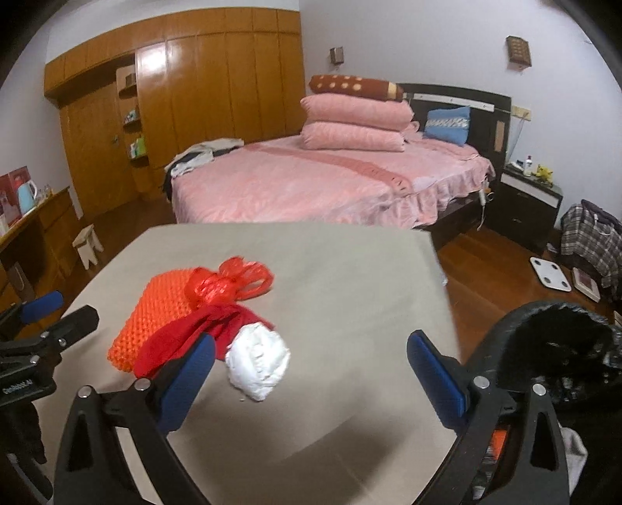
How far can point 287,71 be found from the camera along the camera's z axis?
2594 millimetres

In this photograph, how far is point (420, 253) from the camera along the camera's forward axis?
0.32 metres

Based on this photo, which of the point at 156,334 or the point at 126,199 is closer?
the point at 156,334

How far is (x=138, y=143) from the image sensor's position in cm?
210.3

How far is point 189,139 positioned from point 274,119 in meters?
1.23

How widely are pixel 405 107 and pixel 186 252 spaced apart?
51.72 inches

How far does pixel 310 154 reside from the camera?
1188 mm

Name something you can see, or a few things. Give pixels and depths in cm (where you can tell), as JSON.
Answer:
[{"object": "wad", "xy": [258, 361], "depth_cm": 15.9}, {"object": "sock", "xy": [186, 338]}, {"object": "black-lined bin", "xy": [560, 349]}, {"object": "bag", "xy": [229, 283], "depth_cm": 24.4}]

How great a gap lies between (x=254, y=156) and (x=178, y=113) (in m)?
1.98

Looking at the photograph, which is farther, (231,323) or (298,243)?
(298,243)

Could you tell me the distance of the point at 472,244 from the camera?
48.53 inches

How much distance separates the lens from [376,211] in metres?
0.76

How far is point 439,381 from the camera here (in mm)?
72

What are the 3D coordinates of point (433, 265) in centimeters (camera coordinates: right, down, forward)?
(17.6, 0.0, 31.3)

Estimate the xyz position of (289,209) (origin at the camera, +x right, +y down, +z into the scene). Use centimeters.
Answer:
(-5.6, -14.7, 61.2)

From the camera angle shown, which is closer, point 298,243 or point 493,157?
point 298,243

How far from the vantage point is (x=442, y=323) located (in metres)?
0.22

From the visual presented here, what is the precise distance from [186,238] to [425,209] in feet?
2.92
